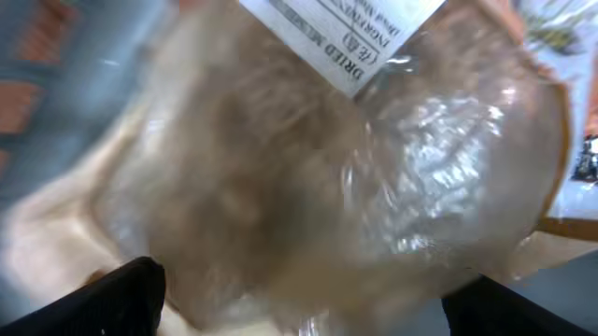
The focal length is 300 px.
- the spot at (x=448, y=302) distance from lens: 92 mm
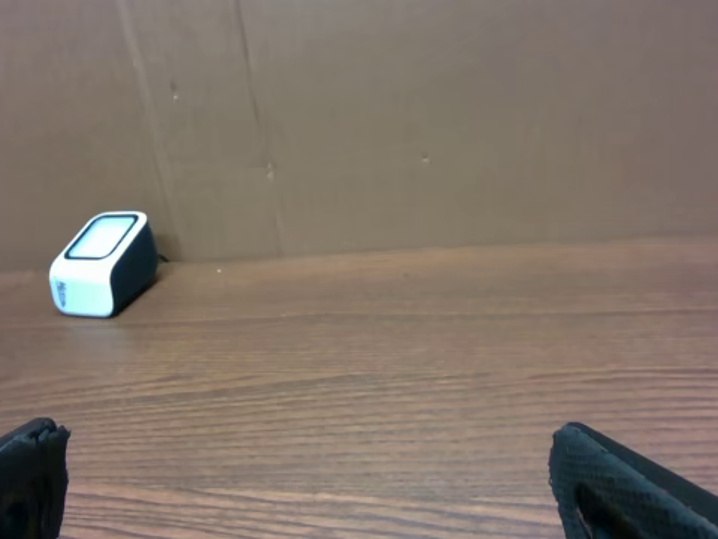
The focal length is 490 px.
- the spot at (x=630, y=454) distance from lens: 81 mm
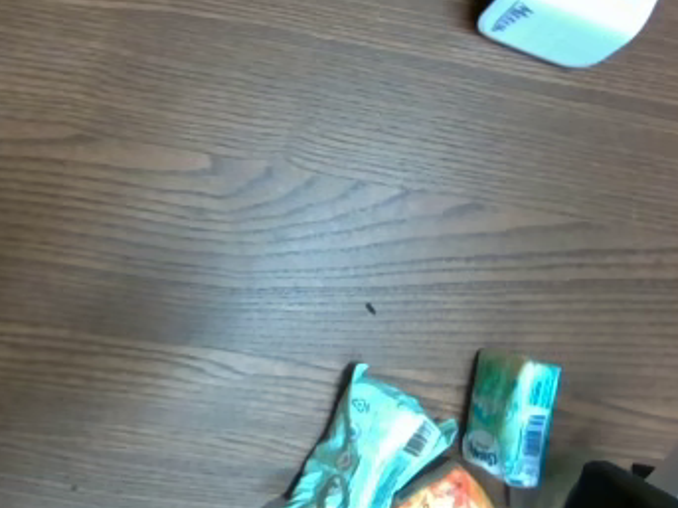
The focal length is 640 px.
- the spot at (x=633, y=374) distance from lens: 479 mm
